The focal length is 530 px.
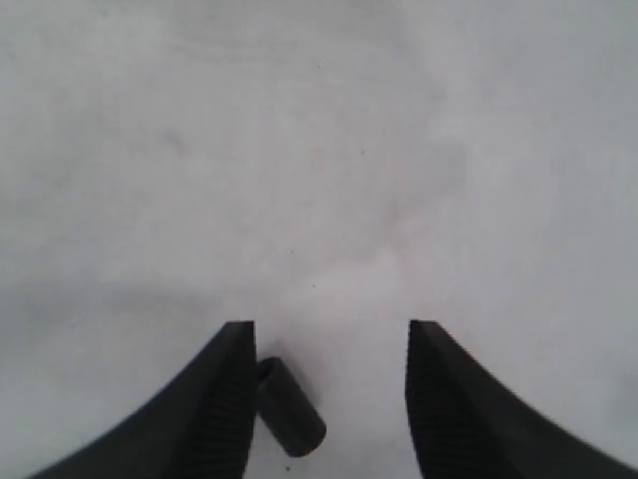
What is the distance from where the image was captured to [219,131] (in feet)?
0.62

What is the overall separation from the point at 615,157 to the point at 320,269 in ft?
0.55

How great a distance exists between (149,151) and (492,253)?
15.2 centimetres

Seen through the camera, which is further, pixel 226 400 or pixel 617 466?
pixel 226 400

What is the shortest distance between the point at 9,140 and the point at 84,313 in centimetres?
5.9

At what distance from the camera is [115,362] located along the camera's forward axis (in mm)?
181

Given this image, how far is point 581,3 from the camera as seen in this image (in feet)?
0.82

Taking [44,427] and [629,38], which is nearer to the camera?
[44,427]

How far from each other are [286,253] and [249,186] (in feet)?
0.10

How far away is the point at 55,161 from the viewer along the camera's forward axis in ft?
0.56

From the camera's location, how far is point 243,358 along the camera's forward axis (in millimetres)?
101

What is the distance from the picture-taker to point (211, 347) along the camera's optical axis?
0.10m

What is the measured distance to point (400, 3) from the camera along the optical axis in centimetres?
21.4

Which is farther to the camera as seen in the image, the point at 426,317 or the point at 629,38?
the point at 629,38

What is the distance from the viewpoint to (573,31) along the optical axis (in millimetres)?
250

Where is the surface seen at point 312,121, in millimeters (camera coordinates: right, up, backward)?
(-3, 45, -202)

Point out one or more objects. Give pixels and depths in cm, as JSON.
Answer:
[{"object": "sleeve", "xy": [289, 407], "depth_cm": 18.9}]

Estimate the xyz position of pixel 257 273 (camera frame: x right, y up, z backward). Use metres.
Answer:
(-0.023, -0.013, -0.197)
